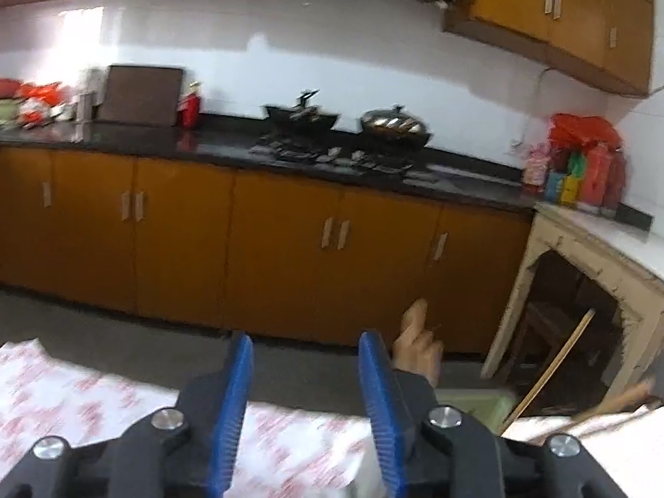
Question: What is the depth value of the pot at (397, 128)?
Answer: About 151.7 centimetres.

